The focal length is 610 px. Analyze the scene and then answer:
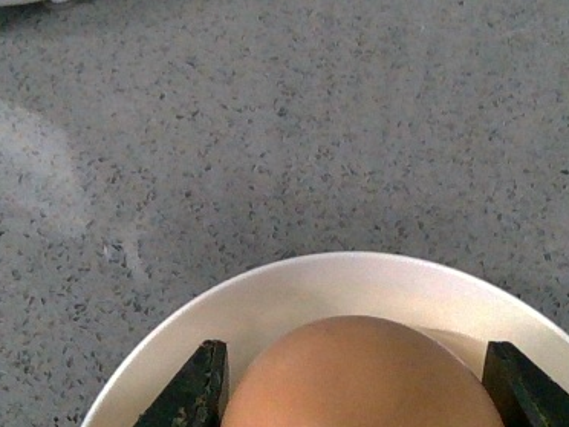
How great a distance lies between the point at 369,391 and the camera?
0.077m

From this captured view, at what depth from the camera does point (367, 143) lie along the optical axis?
232mm

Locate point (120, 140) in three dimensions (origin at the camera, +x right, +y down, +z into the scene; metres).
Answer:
(-0.064, -0.029, 0.240)

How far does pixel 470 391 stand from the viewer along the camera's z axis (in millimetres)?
82

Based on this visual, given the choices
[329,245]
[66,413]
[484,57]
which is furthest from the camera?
[484,57]

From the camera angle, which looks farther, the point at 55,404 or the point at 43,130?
the point at 43,130

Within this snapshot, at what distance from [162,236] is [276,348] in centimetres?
12.8

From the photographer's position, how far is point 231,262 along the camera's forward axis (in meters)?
0.201

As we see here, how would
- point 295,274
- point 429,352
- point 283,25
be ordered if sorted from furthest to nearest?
1. point 283,25
2. point 295,274
3. point 429,352

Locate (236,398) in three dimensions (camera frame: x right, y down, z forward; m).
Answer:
(-0.007, 0.026, 0.086)

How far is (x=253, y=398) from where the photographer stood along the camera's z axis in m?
0.083

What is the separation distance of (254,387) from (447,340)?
0.066 m

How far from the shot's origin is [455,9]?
0.931 ft

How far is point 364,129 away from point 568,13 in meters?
0.123

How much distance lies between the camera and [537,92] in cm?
24.6

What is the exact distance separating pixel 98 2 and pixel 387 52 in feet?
0.473

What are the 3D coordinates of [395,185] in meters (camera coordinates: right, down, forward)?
(0.040, -0.010, 0.218)

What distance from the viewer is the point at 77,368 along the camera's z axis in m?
0.181

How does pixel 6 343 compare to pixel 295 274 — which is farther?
pixel 6 343

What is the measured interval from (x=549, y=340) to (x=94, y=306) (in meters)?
0.134

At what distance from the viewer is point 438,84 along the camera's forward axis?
251 mm

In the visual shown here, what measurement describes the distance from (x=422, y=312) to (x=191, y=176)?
0.115 metres

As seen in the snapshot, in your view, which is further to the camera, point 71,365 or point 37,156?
point 37,156
